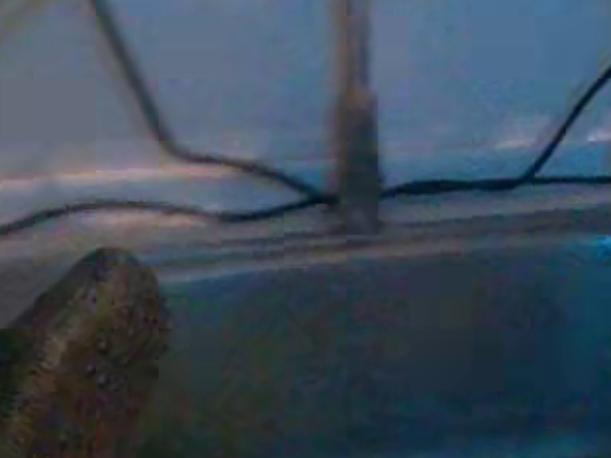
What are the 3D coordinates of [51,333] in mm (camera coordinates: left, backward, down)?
(25, -79, 10)

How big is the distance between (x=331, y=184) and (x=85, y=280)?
457 millimetres

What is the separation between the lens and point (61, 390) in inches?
2.93

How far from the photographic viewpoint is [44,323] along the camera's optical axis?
0.08 m

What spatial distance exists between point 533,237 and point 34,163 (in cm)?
32.5

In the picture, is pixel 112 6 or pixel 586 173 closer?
pixel 112 6

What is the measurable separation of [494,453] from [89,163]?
1.074ft

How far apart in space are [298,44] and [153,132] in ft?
0.36

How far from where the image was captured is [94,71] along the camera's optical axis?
0.50 meters

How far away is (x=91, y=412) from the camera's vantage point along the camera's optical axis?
8.0 centimetres

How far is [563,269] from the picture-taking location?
496mm

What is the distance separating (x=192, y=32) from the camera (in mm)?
500

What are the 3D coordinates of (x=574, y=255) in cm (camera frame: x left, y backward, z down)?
(-17.3, -49.5, 1.7)

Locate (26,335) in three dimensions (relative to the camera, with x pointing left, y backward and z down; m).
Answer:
(0.027, -0.079, 0.010)

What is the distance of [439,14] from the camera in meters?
0.53

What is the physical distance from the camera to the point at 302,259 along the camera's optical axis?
1.572 ft

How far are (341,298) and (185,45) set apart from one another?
18.7cm

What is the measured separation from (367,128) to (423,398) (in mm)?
176

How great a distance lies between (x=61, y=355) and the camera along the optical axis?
7.6cm
